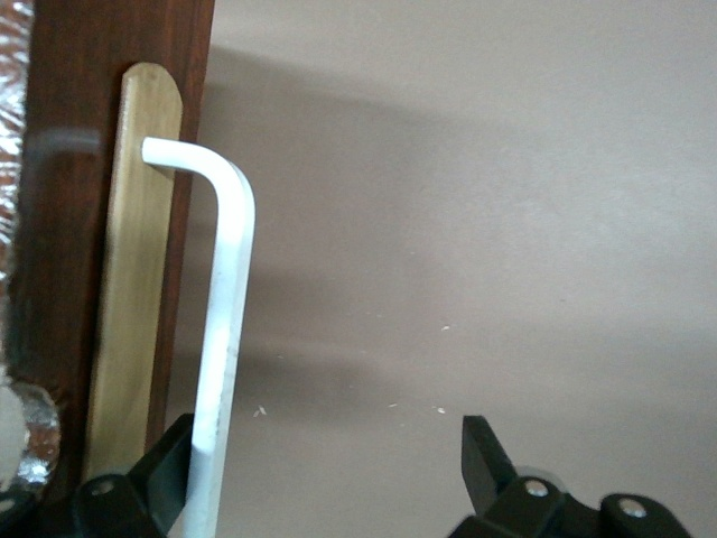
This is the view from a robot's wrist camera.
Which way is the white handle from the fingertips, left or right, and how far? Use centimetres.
left: 2.5 centimetres

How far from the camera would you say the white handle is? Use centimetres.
12.3 centimetres

